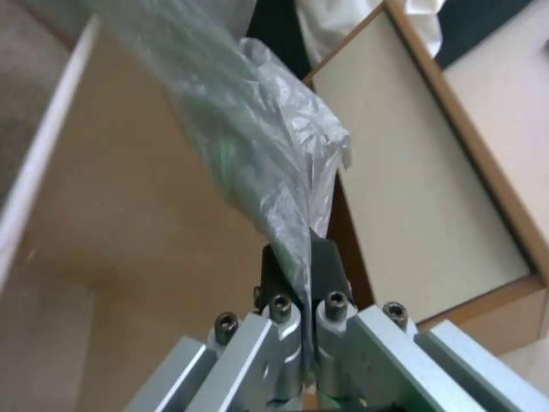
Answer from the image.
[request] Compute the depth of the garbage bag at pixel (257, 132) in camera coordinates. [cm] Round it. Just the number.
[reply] 12
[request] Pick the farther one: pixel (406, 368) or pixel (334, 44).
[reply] pixel (334, 44)
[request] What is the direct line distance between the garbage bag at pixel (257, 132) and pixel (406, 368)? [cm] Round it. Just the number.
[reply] 9
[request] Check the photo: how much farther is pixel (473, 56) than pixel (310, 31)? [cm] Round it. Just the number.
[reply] 14
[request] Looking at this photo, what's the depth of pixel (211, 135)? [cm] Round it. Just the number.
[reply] 12
